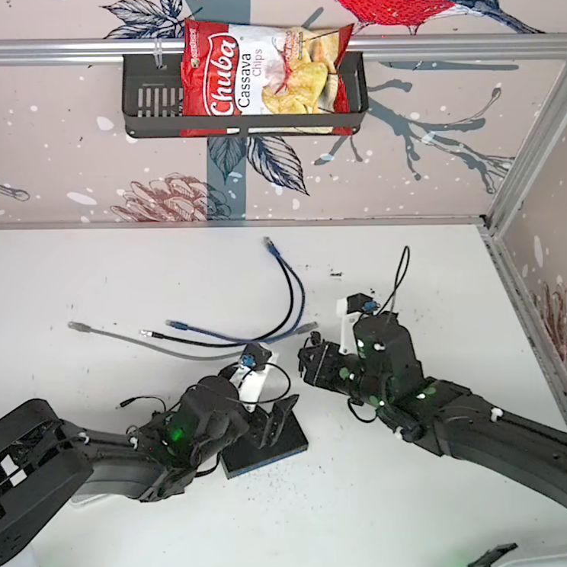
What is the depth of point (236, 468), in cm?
85.5
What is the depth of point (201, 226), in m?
1.299
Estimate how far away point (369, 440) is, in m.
0.916
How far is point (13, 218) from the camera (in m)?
1.280
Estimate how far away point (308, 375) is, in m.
0.795
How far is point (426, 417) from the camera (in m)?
0.625
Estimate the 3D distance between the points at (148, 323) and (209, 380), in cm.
39.3
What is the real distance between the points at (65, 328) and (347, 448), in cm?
55.7
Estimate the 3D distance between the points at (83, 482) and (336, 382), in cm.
41.3
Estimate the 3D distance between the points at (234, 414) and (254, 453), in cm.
23.6
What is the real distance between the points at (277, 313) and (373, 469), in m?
0.334
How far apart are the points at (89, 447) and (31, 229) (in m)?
0.846
